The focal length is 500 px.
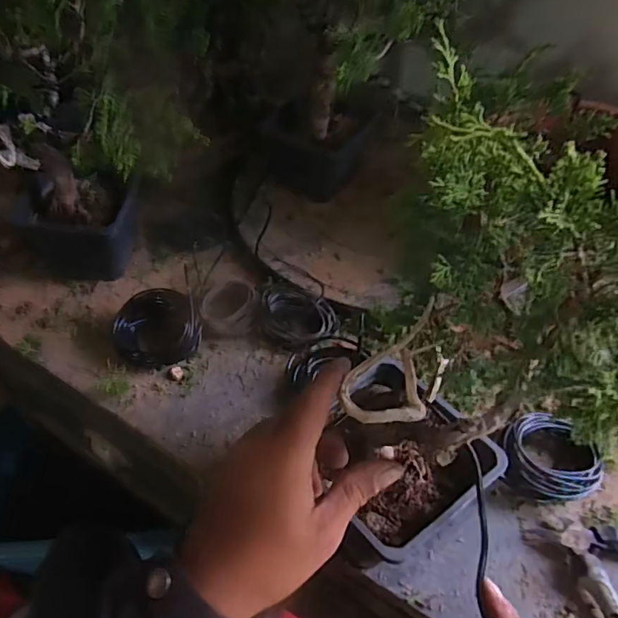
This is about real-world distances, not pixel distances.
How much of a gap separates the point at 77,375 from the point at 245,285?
0.20 meters

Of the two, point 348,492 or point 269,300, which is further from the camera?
point 269,300

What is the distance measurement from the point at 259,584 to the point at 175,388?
0.844 feet

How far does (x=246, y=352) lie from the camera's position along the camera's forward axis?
0.51 m

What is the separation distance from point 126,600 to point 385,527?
16.7cm

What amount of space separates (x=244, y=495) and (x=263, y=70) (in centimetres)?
76.0

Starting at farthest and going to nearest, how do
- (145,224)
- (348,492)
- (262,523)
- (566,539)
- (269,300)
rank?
(145,224), (269,300), (566,539), (348,492), (262,523)

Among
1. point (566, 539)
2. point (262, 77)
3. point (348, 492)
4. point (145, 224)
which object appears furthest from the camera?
point (262, 77)

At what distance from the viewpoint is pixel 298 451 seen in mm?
272

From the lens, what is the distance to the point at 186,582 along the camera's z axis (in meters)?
0.24

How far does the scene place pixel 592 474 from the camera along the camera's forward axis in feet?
1.42

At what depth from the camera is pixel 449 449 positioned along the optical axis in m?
0.28

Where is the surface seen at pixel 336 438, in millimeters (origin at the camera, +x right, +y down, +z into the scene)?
(15, 86, 328)

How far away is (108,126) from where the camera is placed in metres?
0.44

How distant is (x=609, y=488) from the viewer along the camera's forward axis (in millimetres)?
440

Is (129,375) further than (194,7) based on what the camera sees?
No

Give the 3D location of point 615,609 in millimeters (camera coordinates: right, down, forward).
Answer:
(202, 205, 362)

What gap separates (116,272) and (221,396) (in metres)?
0.20

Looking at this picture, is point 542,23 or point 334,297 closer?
point 334,297

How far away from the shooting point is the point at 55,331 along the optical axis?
508 millimetres

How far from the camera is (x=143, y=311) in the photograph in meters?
0.53

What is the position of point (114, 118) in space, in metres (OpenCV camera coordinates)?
(-0.180, -0.173, 0.442)

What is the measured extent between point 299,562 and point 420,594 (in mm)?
159
